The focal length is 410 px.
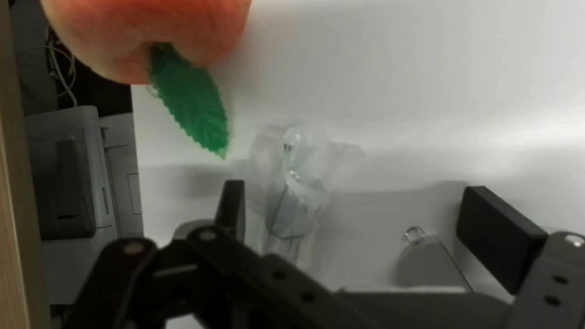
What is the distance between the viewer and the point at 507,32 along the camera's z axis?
151 millimetres

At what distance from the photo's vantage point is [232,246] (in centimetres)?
10.9

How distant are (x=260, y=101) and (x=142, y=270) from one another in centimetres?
9.9

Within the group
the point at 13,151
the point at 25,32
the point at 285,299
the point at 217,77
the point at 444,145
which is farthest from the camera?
the point at 25,32

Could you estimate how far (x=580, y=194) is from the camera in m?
0.150

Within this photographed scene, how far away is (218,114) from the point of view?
6.43 inches

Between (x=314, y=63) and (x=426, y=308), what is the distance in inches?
4.33

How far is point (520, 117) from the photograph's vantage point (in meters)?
0.153

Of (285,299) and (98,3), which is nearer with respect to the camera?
(285,299)

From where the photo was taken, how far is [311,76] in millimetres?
171

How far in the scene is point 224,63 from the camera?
7.08 inches

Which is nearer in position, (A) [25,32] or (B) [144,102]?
(B) [144,102]

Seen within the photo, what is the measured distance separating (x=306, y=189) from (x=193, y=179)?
0.057 meters

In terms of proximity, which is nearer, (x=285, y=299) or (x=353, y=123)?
(x=285, y=299)

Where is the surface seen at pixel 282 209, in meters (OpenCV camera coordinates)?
(-0.004, 0.018, 0.167)

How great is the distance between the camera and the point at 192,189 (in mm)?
190

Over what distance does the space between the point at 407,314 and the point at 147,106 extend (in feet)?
0.498

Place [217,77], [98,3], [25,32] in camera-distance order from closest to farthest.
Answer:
[98,3]
[217,77]
[25,32]

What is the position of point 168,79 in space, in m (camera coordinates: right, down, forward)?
(-0.046, -0.032, 0.153)

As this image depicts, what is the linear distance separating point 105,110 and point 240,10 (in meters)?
1.062

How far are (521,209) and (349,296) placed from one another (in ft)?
0.307

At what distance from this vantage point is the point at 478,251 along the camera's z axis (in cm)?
14.9

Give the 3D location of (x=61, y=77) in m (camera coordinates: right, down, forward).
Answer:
(-0.625, -0.235, 1.095)
